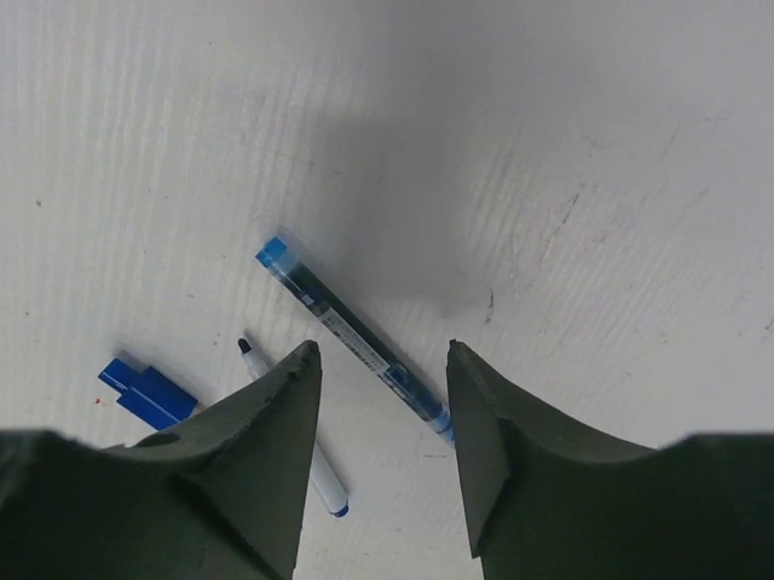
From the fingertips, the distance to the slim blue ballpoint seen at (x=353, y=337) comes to 1.6 centimetres.
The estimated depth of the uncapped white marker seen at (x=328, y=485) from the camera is 19.2 centimetres.
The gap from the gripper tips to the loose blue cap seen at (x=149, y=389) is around 8.8 centimetres.
